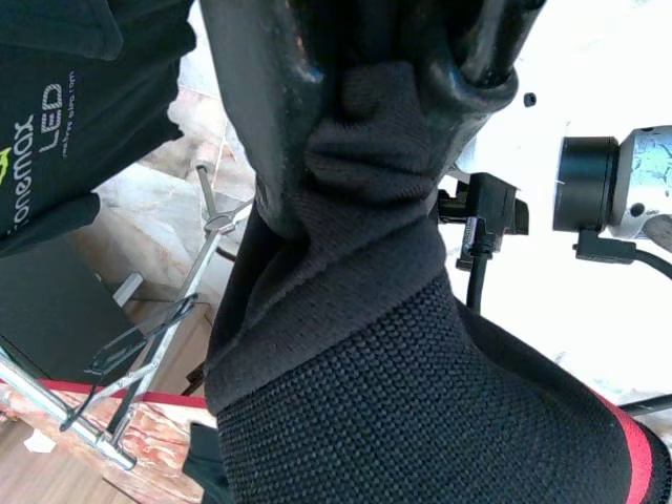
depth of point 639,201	7.7 in.
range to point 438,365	2.7 in.
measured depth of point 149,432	31.3 in.
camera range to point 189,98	41.2 in.
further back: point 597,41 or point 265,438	Point 597,41.
